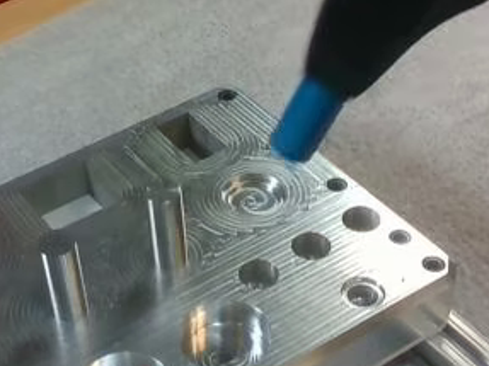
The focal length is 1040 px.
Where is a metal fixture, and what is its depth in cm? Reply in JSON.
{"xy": [87, 291], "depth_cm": 48.0}
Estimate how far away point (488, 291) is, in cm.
52.0
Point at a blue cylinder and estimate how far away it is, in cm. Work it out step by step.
Pixel: (307, 118)
Endpoints: (285, 110), (325, 134)
Span in pixels = sqrt((325 - 285)^2 + (134 - 110)^2) = 47 px
Physical span: about 1.4 cm
Distance from the camera = focal length * physical span / span in pixels = 1040 * 1.4 / 47 = 31.0 cm
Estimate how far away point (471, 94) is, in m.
0.640
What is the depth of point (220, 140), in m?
0.554
